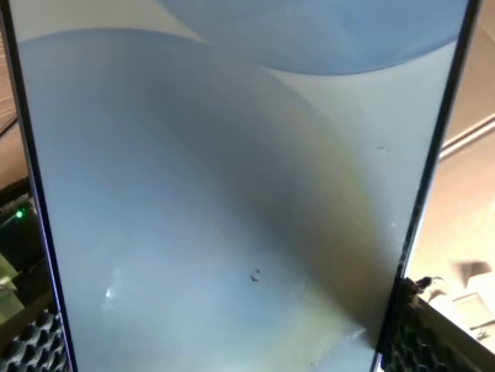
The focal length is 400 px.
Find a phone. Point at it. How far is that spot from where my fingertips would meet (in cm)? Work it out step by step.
Where the fingertips would meet: pixel (206, 313), depth ≈ 9.5 cm
Phone: pixel (235, 74), depth ≈ 6.8 cm
Ahead = object depth − fingertip depth = 6.8 − 9.5 = -2.7 cm
Right of the fingertips ≈ 0.5 cm
Down from the fingertips ≈ -5.0 cm
Distance = √(ahead² + right² + down²) = √((-2.7)² + 0.5² + (-5.0)²) = 5.7 cm
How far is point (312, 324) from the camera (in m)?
0.091
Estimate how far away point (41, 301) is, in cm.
9.4
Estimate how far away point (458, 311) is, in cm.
92.8
